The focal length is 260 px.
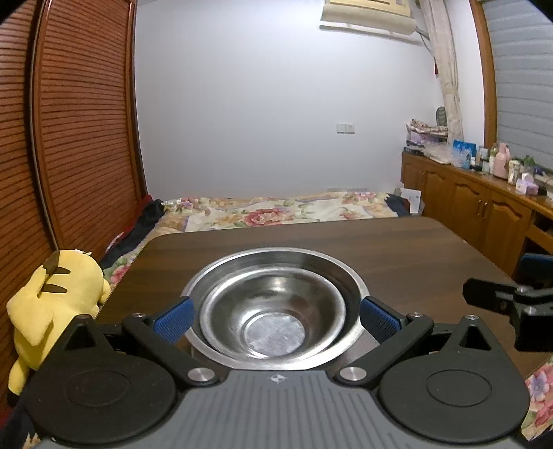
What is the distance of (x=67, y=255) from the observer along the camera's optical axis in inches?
22.31

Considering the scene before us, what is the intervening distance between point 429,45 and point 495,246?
211.1 centimetres

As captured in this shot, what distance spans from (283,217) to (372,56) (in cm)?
185.6

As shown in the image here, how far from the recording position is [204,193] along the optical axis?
90.57 inches

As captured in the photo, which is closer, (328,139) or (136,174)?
(136,174)

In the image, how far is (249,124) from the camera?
2063 mm

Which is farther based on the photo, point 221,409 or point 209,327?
point 209,327

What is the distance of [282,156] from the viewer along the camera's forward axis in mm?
2208

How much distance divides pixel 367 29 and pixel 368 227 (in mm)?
2347

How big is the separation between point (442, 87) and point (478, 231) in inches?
54.36

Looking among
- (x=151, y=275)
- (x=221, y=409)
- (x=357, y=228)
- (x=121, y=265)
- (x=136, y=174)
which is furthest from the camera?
(x=136, y=174)

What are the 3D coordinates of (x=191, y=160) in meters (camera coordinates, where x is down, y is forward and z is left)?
(-0.708, 2.157, 0.792)

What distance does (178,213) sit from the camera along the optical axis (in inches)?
52.70

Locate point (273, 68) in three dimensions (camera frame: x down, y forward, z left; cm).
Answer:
(-146.9, 186.1, 4.6)

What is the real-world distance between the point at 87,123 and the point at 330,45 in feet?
6.709

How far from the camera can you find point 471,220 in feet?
4.413

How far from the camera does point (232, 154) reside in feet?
7.106

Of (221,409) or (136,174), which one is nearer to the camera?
(221,409)

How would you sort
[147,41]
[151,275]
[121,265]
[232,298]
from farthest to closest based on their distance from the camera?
1. [147,41]
2. [121,265]
3. [151,275]
4. [232,298]

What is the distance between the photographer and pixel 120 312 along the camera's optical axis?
0.305 meters

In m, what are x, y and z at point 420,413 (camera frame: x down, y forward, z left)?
(0.039, 0.040, -0.031)

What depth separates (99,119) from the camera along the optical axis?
83.4cm

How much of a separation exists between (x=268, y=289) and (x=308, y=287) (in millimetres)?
46
